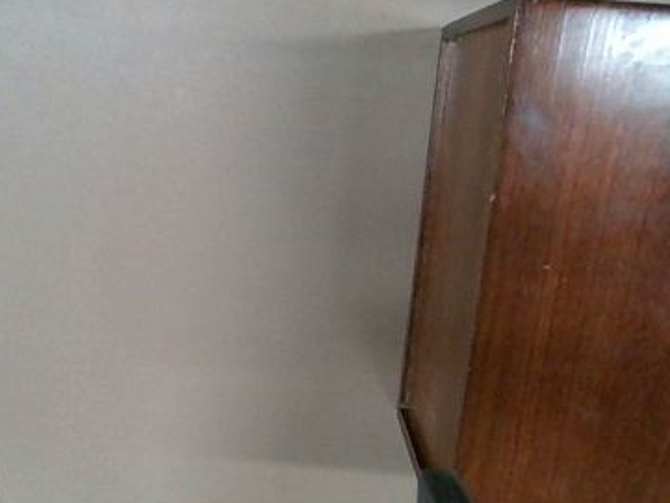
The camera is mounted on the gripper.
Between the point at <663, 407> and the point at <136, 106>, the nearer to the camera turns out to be the point at <663, 407>.
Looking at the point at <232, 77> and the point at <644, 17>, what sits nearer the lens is the point at <644, 17>.
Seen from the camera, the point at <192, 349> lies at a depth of 659 mm.
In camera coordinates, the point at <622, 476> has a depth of 468 mm.
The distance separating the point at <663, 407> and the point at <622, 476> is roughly 50 mm.
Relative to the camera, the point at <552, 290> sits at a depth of 440 mm.
